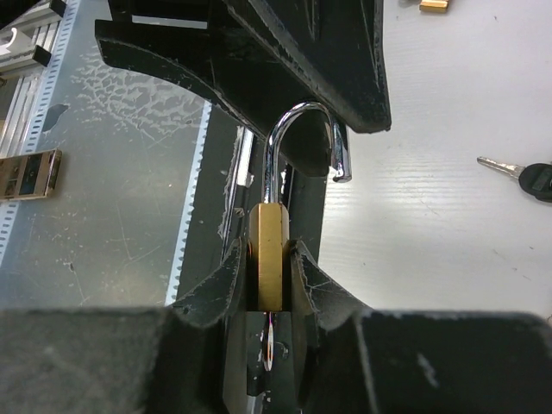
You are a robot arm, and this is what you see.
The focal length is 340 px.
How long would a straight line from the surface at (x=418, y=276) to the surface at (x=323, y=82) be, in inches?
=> 9.2 inches
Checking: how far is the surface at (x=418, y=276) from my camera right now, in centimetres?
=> 28.9 centimetres
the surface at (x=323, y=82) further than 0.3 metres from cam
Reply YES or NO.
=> NO
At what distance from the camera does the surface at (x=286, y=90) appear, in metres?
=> 0.155 metres
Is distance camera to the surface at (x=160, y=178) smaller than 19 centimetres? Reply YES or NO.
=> NO
